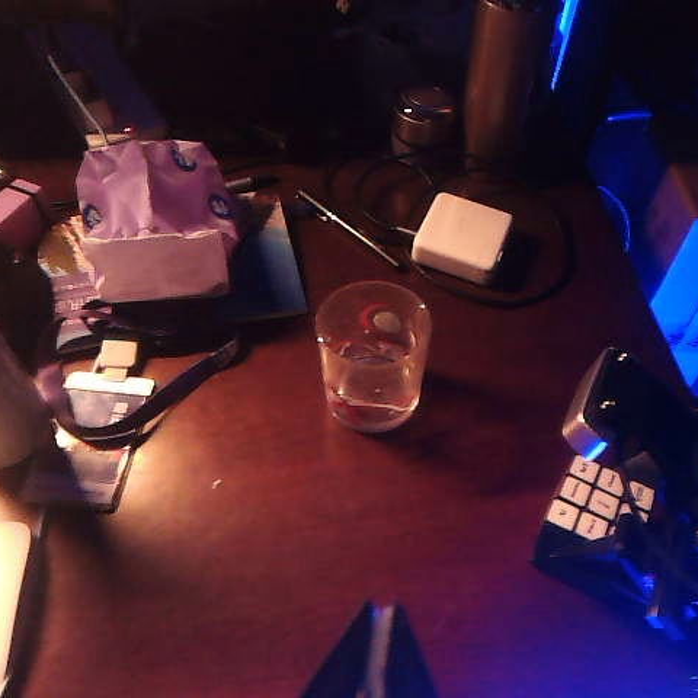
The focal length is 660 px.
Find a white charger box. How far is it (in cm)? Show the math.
Pixel: (460, 239)
Opposite edges: (422, 224), (502, 251)
Size in pixels = √((502 − 422)² + (251 − 224)²) = 84 px
Real size ≈ 7.8 cm
Depth = focal length × real size ÷ size in pixels = 660 × 7.8 ÷ 84 = 61.3 cm
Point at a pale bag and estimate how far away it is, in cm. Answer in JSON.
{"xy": [160, 239], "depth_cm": 48.7}
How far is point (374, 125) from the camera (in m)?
0.740
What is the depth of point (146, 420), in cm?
49.1
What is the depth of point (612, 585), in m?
0.410
